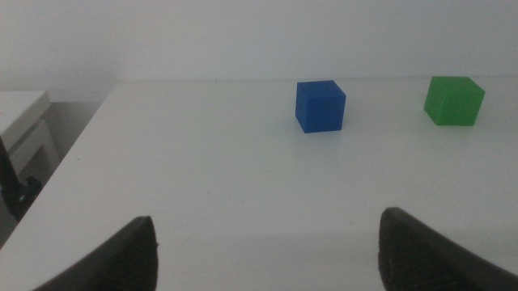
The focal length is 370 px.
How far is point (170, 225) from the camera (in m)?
0.338
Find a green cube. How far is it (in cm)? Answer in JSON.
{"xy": [455, 100], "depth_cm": 47.6}
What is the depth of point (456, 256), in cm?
8.4
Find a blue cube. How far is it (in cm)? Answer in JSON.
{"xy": [320, 105], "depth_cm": 46.2}
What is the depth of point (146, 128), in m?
0.494
